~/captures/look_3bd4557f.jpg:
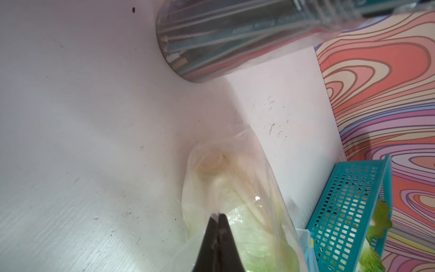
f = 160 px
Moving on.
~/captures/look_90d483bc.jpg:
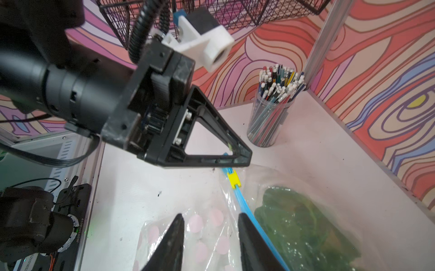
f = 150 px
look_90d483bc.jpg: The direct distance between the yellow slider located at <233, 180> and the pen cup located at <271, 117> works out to 10.2 inches.
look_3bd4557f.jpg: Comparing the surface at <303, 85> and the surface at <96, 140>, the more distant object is the surface at <303, 85>.
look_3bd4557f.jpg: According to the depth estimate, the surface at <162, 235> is 7.1 inches from the camera.
